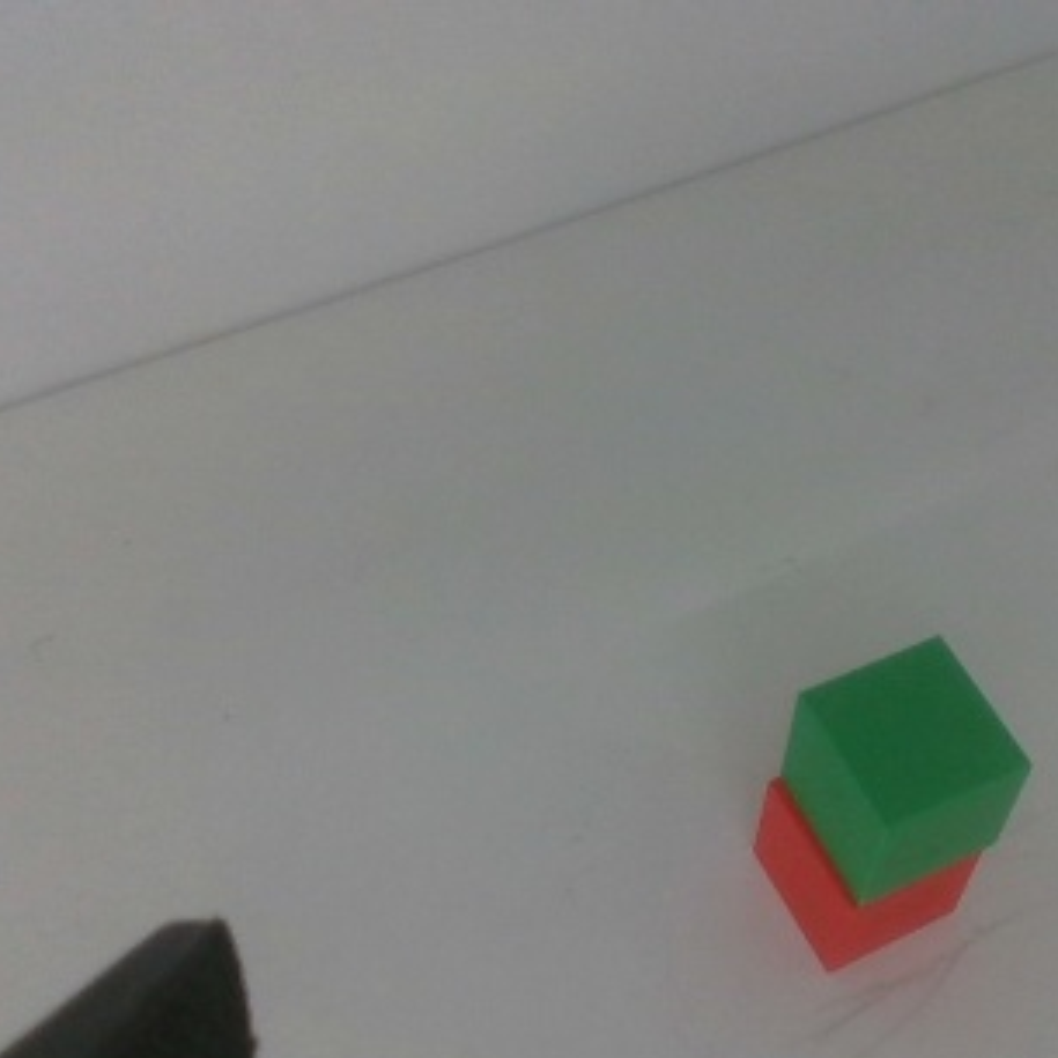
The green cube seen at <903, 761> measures 6cm across.
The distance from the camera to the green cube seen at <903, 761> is 44cm.
